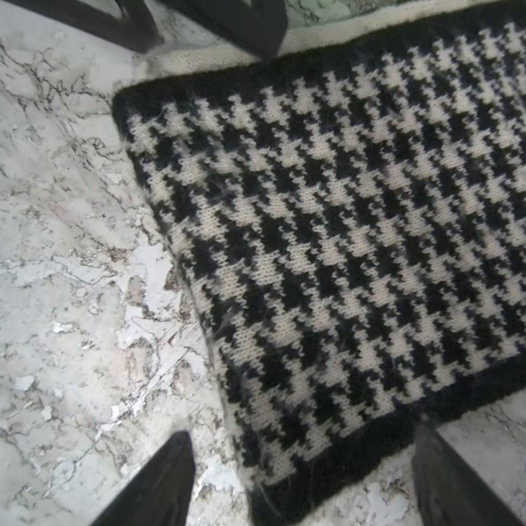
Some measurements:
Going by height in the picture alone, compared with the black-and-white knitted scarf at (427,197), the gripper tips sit lower.
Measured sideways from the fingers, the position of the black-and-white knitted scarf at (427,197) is 6.7 centimetres right.
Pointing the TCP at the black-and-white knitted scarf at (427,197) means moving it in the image up.
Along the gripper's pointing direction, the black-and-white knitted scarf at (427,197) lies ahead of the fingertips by 10.2 centimetres.
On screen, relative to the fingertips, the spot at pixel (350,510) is lower.
